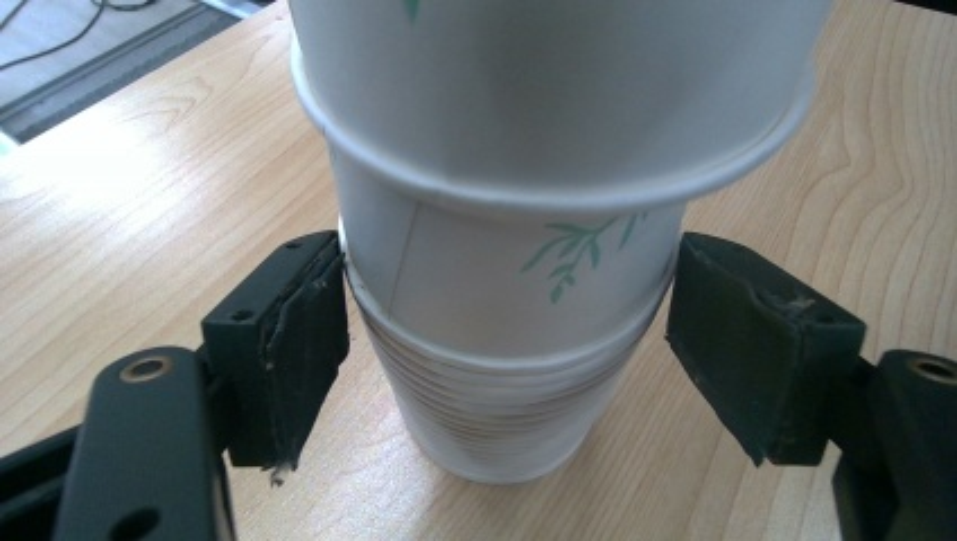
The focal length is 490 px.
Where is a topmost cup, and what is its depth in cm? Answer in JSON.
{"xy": [563, 95], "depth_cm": 4.5}
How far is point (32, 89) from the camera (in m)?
1.333
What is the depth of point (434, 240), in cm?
6.3
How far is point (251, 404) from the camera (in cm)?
7.3
